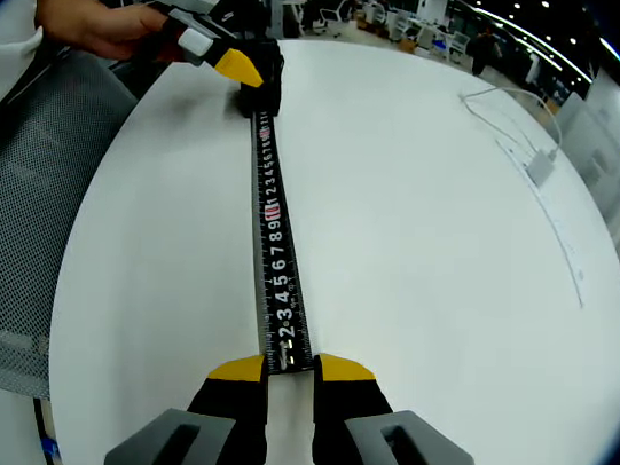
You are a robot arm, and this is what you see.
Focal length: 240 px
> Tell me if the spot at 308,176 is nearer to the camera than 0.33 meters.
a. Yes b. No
a
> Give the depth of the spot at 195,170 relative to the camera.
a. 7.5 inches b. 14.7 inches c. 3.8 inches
a
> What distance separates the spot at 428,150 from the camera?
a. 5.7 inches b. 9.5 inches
b
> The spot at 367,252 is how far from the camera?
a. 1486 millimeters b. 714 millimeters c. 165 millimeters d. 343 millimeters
c
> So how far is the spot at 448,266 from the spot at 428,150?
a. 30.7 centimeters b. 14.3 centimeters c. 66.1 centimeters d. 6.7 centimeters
b
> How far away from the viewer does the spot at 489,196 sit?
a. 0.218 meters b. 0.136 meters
a
